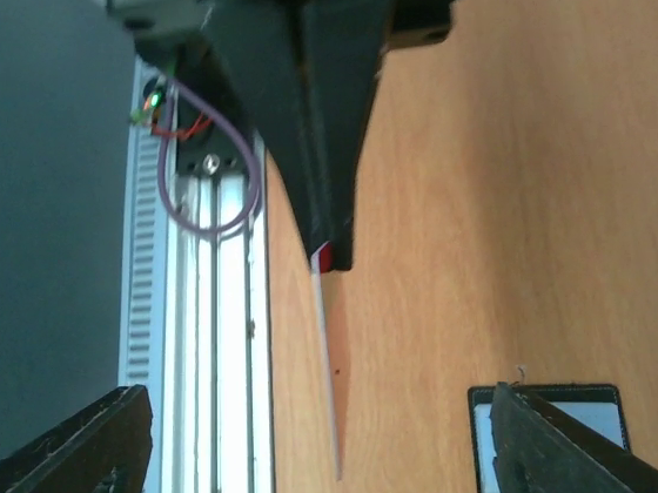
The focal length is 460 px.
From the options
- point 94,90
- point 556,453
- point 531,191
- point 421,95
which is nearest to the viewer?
point 556,453

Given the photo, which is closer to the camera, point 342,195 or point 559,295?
point 342,195

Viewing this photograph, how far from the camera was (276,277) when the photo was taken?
38.8cm

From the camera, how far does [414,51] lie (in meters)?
0.424

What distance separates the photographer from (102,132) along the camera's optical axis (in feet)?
1.459

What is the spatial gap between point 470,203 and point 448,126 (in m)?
0.073

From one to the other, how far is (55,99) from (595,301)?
530mm

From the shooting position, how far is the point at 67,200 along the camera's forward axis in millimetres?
431

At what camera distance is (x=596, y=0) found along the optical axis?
414 mm

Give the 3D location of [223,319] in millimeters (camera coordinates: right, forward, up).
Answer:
(-88, 384, -61)

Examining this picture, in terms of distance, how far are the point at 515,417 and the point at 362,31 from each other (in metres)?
0.090

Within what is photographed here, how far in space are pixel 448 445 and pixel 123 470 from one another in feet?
1.023

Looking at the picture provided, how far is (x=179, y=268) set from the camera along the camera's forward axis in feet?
1.308

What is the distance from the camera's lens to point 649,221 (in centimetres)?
36.1

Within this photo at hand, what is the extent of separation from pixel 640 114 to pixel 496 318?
0.210 metres

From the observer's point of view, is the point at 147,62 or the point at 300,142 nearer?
the point at 300,142

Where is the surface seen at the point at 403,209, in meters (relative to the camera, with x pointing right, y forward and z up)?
(0.062, 0.389, 0.031)

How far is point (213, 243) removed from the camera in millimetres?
402

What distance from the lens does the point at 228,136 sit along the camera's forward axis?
0.413m

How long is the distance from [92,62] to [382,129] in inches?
12.22

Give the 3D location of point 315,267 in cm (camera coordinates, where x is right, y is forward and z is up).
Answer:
(-0.4, 13.4, -0.6)

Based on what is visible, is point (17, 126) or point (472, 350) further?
point (17, 126)

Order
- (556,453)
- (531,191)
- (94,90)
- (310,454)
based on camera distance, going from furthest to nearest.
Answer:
1. (94,90)
2. (531,191)
3. (310,454)
4. (556,453)
